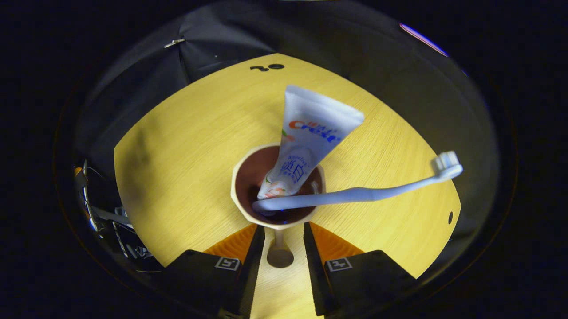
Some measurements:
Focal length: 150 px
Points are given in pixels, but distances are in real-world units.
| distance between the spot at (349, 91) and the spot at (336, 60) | 145 mm |
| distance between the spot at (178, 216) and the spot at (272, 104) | 331 mm |
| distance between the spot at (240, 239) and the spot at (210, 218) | 131 mm |
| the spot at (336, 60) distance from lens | 329 mm |
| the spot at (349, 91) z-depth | 342 mm |
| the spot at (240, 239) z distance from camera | 103 mm |
